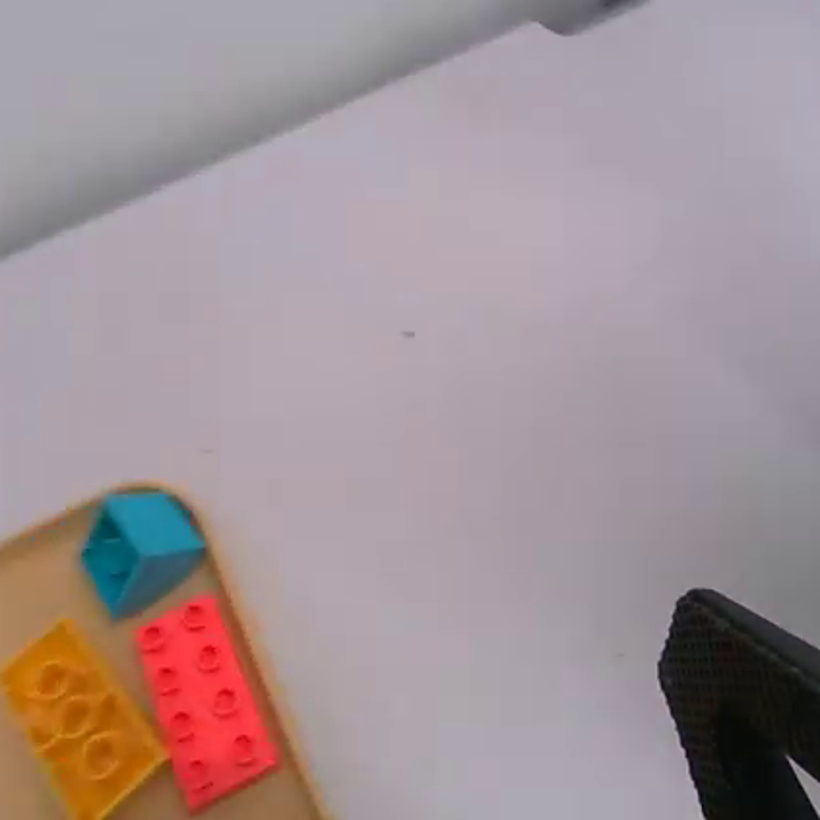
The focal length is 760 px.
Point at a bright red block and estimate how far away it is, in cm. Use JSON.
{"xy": [208, 696], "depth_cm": 25.3}
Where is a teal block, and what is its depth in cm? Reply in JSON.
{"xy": [144, 551], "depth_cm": 27.0}
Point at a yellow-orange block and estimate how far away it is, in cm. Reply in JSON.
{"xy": [80, 722], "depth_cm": 24.6}
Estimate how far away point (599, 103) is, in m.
0.42
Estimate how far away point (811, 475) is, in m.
0.27
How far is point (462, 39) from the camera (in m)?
0.50
